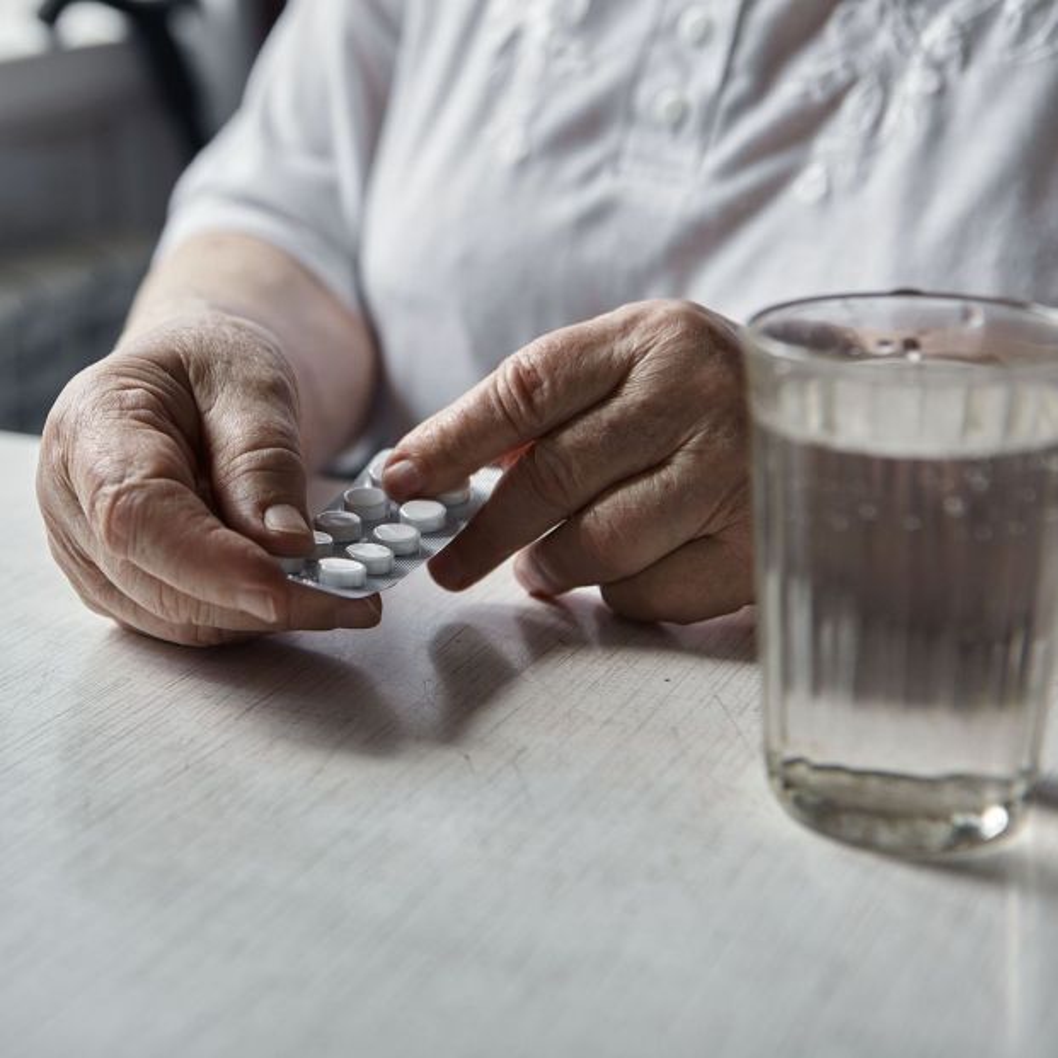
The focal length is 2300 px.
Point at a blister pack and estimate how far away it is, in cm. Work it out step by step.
Pixel: (384, 532)
Edges: (288, 576), (501, 472)
Size in pixels = √((501 - 288)² + (576 - 472)²) = 237 px
Physical size ≈ 6.8 cm
Distance = focal length · physical size / size in pixels = 2300 · 6.8 / 237 = 66.0 cm
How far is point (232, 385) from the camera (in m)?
0.70
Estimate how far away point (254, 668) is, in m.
0.66
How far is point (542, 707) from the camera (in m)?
0.64
